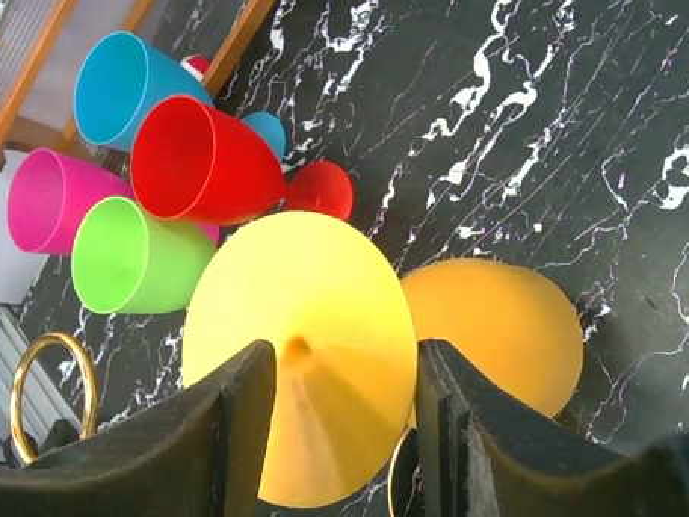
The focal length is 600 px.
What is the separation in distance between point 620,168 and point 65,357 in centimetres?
63.2

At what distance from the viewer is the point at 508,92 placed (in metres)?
0.455

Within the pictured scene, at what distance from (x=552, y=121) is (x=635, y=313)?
15.1cm

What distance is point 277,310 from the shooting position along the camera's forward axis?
0.497ft

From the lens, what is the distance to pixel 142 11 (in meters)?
0.687

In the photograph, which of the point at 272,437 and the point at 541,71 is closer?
the point at 272,437

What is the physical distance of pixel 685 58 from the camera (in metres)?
0.390

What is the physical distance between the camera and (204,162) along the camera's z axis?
1.529ft

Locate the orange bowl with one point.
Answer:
(497,330)

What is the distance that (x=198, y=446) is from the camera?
0.278 ft

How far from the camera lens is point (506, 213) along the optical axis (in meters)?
0.443

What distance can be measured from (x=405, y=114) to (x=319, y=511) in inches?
13.53

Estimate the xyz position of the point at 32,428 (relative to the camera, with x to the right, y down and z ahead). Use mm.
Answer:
(-381, 208, 734)

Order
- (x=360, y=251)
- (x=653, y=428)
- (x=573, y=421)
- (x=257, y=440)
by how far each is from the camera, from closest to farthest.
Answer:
(x=257, y=440) < (x=360, y=251) < (x=653, y=428) < (x=573, y=421)

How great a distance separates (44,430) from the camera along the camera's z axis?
72.1 cm

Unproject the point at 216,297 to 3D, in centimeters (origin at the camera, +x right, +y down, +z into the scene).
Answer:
(-3.4, 1.0, 16.1)

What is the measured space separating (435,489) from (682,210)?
0.352 metres

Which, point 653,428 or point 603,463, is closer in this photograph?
point 603,463
